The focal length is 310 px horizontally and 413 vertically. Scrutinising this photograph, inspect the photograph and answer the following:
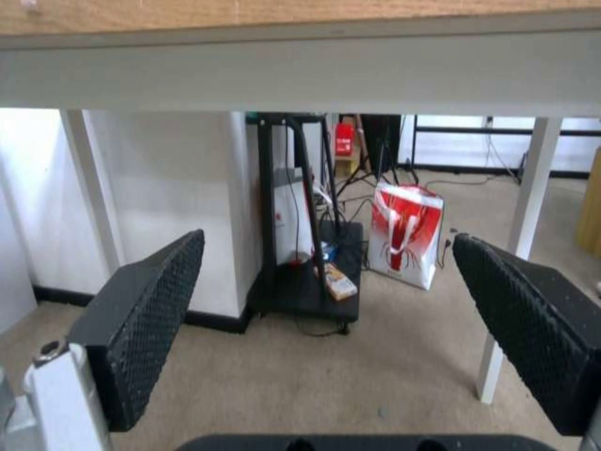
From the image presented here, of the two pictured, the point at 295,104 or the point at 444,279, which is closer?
the point at 295,104

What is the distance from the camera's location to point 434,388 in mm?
897

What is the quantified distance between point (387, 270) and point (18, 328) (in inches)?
57.80

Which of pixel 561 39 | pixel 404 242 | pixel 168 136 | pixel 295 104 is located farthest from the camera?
pixel 404 242

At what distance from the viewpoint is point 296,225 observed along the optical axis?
117.8cm

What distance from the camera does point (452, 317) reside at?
45.10 inches

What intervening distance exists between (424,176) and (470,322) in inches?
65.65

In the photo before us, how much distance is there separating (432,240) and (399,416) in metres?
0.601

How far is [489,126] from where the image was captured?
2.497m

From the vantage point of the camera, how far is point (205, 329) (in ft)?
3.660

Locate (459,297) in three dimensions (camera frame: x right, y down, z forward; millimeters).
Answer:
(663, 219, 1244)

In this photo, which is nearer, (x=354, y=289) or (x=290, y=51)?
(x=290, y=51)

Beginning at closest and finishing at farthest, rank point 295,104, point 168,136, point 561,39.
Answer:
point 561,39
point 295,104
point 168,136

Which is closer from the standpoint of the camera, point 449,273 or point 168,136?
point 168,136

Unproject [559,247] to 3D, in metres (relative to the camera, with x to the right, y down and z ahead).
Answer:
(1.391, 0.083, 1.591)

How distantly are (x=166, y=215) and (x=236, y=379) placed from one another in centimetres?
46.5

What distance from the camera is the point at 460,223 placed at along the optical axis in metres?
1.850

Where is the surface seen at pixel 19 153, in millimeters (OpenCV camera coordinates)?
(-985, -195, 1078)

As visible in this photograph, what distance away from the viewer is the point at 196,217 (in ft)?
3.276

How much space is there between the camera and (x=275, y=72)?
0.244m

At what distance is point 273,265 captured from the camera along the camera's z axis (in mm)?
1126

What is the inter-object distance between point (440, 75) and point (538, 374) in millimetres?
186

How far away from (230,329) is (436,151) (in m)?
2.327
